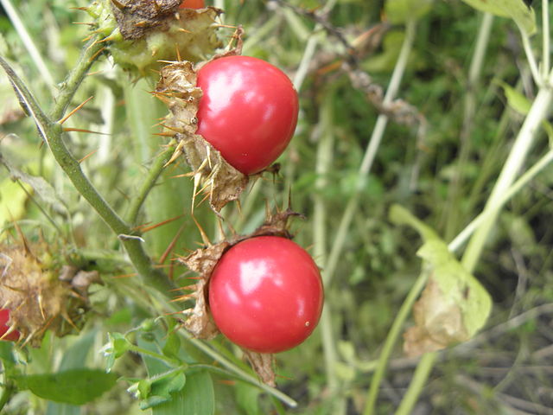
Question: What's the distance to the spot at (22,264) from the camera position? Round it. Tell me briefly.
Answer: Depth: 11 cm.

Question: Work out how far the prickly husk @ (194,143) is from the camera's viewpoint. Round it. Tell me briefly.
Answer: 10 cm from the camera.

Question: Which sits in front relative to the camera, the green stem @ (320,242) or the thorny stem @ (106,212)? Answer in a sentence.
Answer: The thorny stem is closer.

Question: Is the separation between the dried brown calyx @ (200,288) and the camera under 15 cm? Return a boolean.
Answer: True

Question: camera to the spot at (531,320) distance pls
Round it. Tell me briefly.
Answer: Around 20 cm.

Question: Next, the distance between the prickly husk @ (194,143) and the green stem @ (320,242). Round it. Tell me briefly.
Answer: approx 10 cm

